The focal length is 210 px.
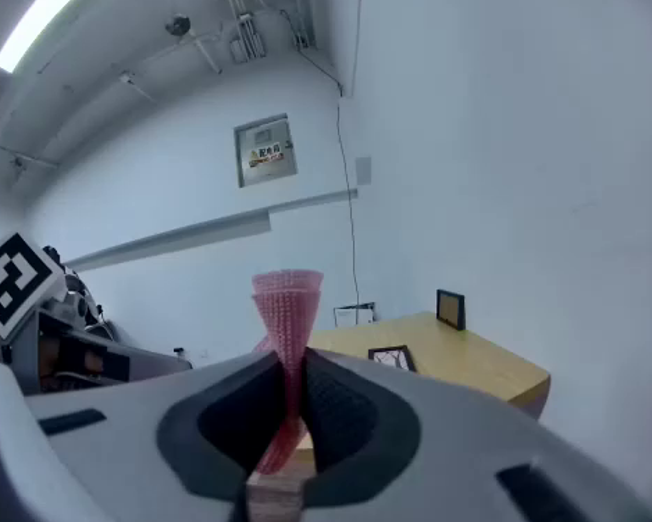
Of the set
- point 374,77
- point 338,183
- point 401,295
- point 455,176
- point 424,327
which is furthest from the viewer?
point 338,183

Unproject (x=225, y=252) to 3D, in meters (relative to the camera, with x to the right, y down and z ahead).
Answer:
(-0.835, -0.064, 1.619)

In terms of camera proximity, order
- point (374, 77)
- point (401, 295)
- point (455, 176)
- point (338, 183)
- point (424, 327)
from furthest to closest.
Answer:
point (338, 183)
point (401, 295)
point (374, 77)
point (424, 327)
point (455, 176)

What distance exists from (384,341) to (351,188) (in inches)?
43.92

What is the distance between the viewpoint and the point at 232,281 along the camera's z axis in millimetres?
1617

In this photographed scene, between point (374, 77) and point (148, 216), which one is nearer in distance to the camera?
point (374, 77)

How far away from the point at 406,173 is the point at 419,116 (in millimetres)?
265

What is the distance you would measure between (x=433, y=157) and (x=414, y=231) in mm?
344

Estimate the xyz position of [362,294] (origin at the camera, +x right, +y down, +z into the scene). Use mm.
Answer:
(260, 239, 1507)

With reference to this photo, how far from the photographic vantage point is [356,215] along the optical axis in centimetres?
151.1

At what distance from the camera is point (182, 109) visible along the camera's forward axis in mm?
1482

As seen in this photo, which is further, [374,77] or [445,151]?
[374,77]

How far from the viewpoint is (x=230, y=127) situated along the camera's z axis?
1.484 meters

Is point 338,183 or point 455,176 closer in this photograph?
point 455,176

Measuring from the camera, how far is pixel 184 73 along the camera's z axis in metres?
1.413

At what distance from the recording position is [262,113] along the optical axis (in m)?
1.484

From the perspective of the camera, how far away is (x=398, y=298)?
4.163 ft

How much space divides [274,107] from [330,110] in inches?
18.91

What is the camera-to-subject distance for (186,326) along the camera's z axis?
161.0 cm

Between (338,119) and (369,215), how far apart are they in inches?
31.73

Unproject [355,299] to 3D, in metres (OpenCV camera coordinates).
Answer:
(0.212, 0.279, 1.512)

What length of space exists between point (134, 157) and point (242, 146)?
1.301m

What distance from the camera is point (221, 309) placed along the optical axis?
63.52 inches
